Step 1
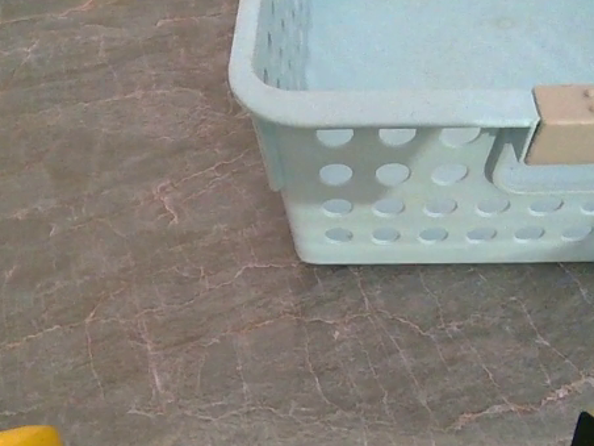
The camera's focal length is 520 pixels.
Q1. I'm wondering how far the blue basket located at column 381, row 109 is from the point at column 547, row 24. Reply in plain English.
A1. It's about 18.5 cm.

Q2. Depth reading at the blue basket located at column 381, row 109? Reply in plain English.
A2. The blue basket located at column 381, row 109 sits about 10.8 cm away.

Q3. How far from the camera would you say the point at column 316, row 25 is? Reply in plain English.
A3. That's 26.0 cm.

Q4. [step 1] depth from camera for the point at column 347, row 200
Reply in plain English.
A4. 14.4 cm, roughly.

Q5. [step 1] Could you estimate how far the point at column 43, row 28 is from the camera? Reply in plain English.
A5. The depth is 28.6 cm.

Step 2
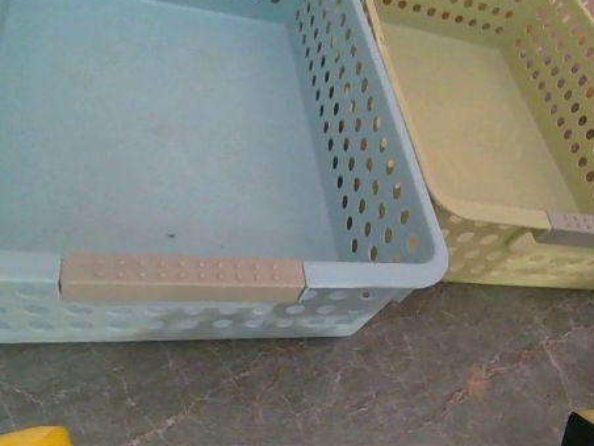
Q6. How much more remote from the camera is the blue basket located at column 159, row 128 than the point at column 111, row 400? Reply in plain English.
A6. 9.5 cm farther.

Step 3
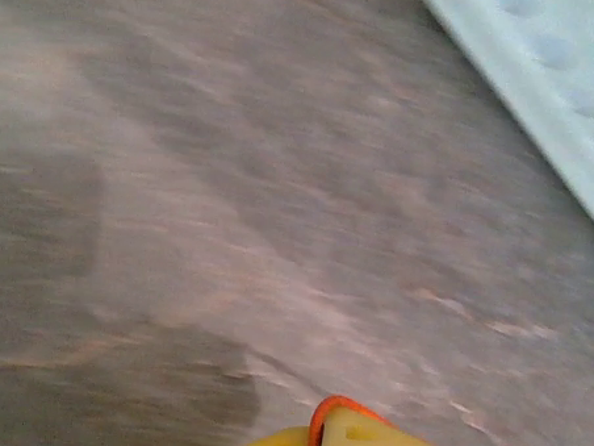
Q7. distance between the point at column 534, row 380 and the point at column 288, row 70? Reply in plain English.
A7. Around 11.0 cm, point to point.

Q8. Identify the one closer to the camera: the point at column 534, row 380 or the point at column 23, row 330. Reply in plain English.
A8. The point at column 23, row 330.

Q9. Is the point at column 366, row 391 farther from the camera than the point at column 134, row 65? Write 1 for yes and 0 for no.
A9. 1

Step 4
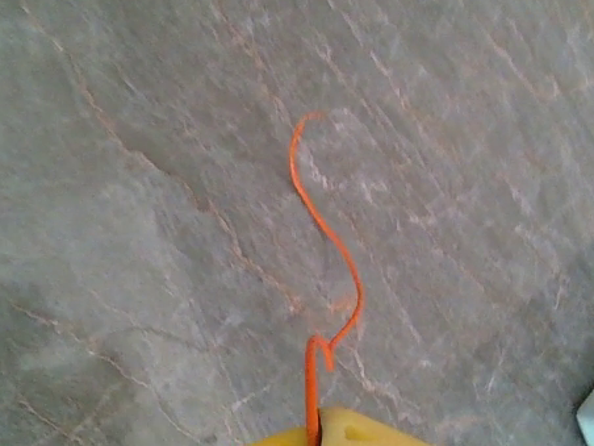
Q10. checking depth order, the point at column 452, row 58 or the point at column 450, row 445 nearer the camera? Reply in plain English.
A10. Going with the point at column 450, row 445.

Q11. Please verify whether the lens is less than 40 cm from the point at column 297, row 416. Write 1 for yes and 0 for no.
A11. 1

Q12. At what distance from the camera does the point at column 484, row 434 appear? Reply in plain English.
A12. 23.0 cm.

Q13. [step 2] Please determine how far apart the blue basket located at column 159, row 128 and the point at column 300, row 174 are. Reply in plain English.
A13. Close to 8.9 cm.

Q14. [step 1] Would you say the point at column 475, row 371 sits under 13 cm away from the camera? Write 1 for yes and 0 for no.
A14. 0

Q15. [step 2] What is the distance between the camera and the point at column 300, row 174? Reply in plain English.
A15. 32.4 cm, roughly.

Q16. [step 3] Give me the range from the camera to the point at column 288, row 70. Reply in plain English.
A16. 10.7 cm.

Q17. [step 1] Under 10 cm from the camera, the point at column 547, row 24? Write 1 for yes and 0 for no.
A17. 0

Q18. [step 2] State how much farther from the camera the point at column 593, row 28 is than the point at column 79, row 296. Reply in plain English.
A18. It's 23.6 cm farther away.

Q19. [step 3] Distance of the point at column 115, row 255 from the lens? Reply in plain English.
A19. Close to 9.2 cm.

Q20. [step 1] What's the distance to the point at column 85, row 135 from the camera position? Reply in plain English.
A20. The camera is 23.4 cm from the point at column 85, row 135.

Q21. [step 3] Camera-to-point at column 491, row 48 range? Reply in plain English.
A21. 11.7 cm, roughly.

